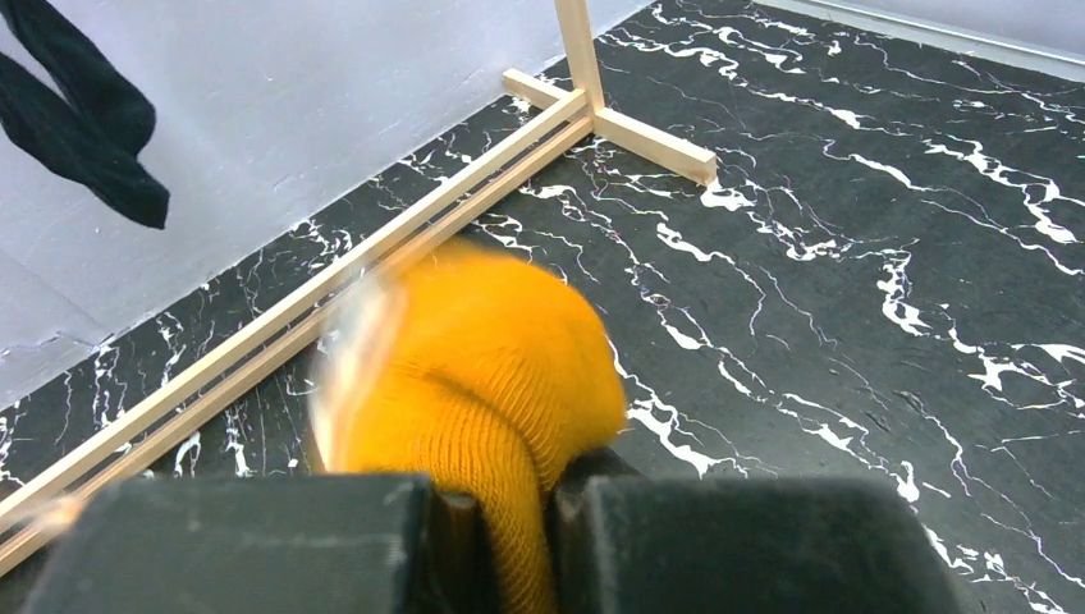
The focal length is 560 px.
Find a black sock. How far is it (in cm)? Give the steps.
Position in the image: (102, 96)
Edge pixels: (59, 86), (98, 49)
Apparent size = √((98 − 59)² + (86 − 49)²) = 54 px
Physical size ≈ 3.6 cm
Distance = focal length × physical size / apparent size = 560 × 3.6 / 54 = 37.3 cm
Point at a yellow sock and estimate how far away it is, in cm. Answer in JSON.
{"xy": [468, 395], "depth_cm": 9.7}
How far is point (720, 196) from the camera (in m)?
0.418
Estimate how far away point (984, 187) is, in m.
0.358
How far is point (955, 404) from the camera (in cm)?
28.3
